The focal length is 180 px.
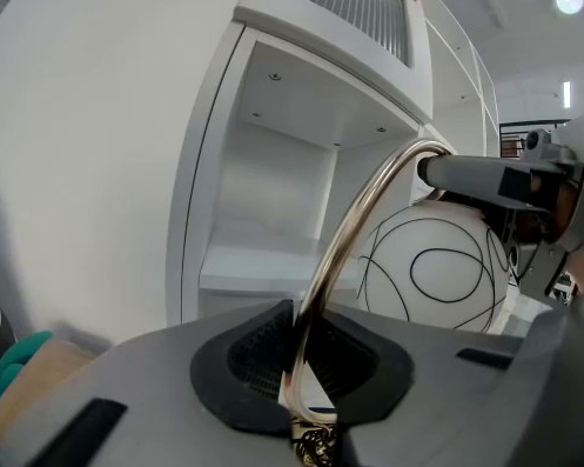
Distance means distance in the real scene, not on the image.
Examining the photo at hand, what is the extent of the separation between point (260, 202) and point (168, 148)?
0.227 m

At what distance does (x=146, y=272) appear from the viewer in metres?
0.333

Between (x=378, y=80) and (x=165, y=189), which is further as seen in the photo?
(x=165, y=189)

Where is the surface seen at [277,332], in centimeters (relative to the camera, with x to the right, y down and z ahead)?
(-0.8, 5.4, 9.1)

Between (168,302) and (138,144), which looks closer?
(168,302)

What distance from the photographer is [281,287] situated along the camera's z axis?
0.171 m

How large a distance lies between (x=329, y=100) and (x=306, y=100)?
1.37 inches

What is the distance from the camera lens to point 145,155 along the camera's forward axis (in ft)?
0.921

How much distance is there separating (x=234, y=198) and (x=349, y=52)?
1.063 feet

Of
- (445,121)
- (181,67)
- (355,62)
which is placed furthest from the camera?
(445,121)

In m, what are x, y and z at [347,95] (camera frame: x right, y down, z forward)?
(0.070, -0.173, 0.179)

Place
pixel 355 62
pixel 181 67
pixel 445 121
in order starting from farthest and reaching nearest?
1. pixel 445 121
2. pixel 181 67
3. pixel 355 62

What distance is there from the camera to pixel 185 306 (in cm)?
14.7

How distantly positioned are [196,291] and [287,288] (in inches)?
3.33

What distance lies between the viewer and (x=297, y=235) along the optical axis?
437mm

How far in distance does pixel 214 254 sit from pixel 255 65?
8.71 inches

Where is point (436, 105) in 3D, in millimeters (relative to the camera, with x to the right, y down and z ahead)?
(537, -459, 439)

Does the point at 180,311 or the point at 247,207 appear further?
the point at 247,207

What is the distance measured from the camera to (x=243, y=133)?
334 mm

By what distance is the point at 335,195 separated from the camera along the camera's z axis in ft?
1.325

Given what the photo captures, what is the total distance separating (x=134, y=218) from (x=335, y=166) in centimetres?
47.5

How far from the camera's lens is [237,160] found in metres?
0.348

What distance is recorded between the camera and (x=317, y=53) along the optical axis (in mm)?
132
